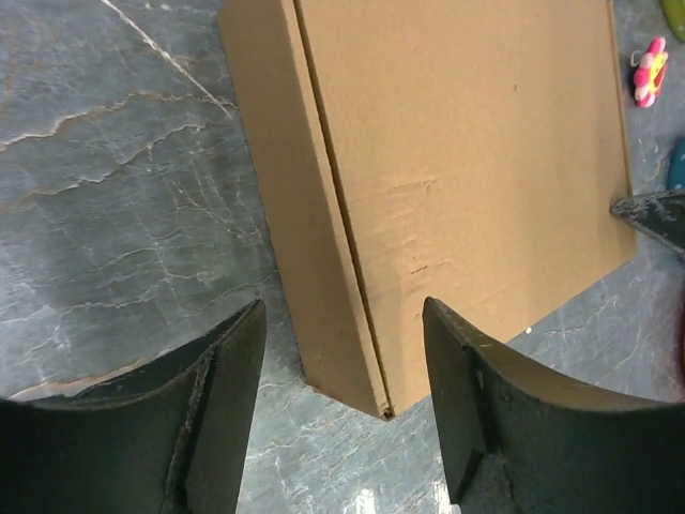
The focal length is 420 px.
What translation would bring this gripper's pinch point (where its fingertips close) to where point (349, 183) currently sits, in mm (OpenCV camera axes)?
(2, -47, 8)

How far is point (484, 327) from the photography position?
204mm

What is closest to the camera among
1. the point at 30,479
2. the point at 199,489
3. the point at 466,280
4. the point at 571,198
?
the point at 30,479

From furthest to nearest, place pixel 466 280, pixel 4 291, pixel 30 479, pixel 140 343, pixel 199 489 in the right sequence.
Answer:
pixel 466 280 → pixel 140 343 → pixel 4 291 → pixel 199 489 → pixel 30 479

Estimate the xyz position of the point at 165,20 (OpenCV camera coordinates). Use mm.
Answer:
(-78, -101, 177)

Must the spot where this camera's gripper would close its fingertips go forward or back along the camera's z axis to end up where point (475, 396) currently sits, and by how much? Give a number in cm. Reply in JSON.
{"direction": "back", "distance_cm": 6.1}

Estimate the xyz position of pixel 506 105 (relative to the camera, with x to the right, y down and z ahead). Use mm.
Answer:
(81, -79, 214)

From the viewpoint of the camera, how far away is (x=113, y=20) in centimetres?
16.6

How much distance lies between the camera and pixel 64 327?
157 mm

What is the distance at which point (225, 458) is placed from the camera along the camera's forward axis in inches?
4.00

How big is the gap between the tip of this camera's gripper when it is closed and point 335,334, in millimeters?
31

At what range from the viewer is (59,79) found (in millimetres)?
155

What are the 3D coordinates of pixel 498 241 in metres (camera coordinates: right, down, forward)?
(0.075, -0.009, 0.210)

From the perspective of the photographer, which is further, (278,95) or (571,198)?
(571,198)

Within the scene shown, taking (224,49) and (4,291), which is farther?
(224,49)

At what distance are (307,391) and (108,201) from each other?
129 millimetres

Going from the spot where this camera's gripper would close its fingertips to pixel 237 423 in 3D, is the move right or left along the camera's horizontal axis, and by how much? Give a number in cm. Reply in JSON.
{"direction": "left", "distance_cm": 2.8}

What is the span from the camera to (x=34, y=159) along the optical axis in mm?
151

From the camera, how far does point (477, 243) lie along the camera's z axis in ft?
0.660

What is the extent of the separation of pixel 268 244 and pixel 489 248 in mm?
109

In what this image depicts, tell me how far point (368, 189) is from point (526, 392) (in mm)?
106

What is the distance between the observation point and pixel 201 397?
0.086 metres

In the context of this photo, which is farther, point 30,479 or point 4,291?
point 4,291

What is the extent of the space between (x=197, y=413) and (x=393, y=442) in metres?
0.197

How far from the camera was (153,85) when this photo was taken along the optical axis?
0.174 metres

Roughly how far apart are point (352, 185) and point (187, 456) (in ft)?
0.353

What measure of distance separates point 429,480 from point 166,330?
197mm
